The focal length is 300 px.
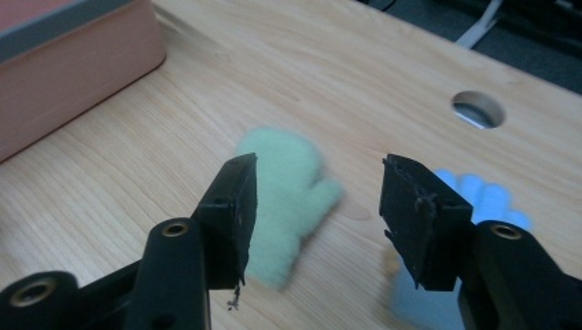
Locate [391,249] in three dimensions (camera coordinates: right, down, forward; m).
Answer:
(0.072, 0.060, 0.210)

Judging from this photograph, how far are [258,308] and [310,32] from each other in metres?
0.296

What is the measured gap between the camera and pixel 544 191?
23.8 centimetres

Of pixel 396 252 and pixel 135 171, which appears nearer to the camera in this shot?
pixel 396 252

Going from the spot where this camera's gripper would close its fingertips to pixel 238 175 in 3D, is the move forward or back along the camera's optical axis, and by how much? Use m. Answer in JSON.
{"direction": "back", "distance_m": 0.026}

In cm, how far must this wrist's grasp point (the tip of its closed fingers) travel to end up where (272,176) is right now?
10.6

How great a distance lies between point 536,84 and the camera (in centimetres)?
30.9

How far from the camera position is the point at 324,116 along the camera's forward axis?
278 mm

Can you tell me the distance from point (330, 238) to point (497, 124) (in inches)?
7.83

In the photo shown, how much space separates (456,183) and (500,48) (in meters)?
1.418

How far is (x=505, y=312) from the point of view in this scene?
5.2cm

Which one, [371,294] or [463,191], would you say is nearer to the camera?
[371,294]

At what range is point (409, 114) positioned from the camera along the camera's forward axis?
28.1 centimetres

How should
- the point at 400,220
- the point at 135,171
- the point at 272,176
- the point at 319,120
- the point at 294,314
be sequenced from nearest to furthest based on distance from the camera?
the point at 400,220 → the point at 294,314 → the point at 272,176 → the point at 135,171 → the point at 319,120

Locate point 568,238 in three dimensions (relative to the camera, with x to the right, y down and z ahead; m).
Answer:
(0.204, 0.054, 0.217)

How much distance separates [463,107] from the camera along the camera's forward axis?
289mm

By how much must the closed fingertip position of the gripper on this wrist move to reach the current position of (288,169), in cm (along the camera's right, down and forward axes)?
(-1.0, -0.3, 10.5)

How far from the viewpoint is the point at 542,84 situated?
1.015 feet

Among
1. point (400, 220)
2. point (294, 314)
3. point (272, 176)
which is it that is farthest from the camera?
point (272, 176)

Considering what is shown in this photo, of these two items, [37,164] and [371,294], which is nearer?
[371,294]

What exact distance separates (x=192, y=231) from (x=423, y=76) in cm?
31.2

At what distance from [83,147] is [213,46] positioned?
6.59 inches

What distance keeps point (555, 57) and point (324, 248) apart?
1613mm

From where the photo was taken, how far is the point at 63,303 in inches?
2.04

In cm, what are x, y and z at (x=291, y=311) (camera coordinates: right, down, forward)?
(0.1, 9.3, 18.8)

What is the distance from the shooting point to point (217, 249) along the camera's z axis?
7.4 centimetres

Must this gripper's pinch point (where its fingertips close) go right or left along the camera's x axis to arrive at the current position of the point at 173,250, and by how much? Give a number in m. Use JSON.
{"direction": "left", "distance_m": 0.033}
